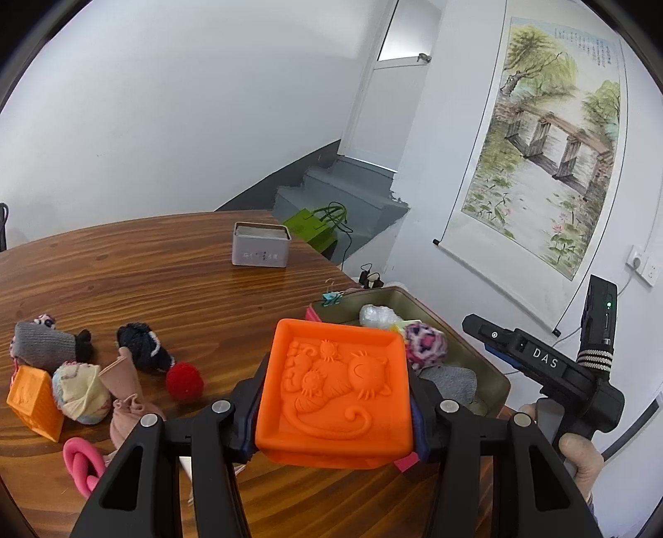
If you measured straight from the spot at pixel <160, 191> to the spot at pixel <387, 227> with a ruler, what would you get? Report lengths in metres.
~1.530 m
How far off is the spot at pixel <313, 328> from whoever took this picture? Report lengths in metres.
~0.101 m
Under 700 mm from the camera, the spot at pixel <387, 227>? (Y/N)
N
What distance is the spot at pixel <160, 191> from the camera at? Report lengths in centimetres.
~143.0 cm
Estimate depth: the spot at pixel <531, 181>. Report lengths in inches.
~31.9 in
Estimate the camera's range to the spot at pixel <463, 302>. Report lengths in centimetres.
~115.4 cm
